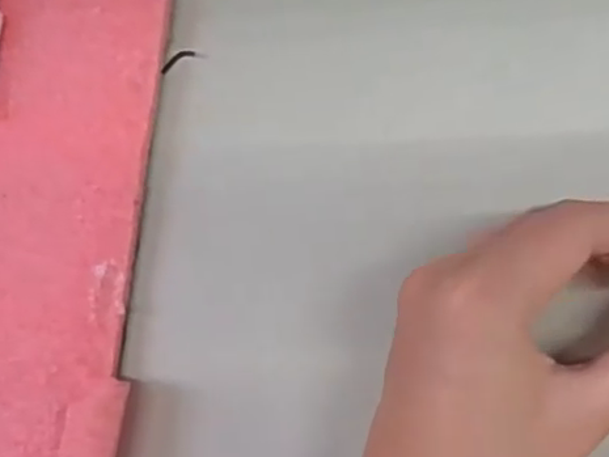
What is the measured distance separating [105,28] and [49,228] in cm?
8.3

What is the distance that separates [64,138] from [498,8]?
179 mm

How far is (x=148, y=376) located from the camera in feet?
1.00

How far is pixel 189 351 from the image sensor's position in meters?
0.30

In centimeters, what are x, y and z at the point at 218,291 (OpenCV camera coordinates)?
(-3.4, 2.5, 30.3)

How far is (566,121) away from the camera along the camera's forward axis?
29.2 centimetres

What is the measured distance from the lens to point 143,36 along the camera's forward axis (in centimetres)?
31.2

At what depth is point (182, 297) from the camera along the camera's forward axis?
306 mm

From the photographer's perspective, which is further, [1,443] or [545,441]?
[1,443]

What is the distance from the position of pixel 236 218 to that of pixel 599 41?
6.09 inches

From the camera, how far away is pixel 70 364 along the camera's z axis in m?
0.29

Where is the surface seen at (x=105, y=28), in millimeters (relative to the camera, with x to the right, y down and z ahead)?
(-79, -79, 315)

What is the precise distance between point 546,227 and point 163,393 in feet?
0.54

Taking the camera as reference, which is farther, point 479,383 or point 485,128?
point 485,128

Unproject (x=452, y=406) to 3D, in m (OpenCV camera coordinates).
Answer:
(0.042, 0.051, 0.213)

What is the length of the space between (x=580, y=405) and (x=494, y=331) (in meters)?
0.04

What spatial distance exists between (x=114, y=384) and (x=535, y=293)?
6.40 inches

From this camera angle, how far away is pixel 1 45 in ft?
1.06

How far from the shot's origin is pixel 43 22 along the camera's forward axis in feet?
1.06

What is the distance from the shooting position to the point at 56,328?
300mm
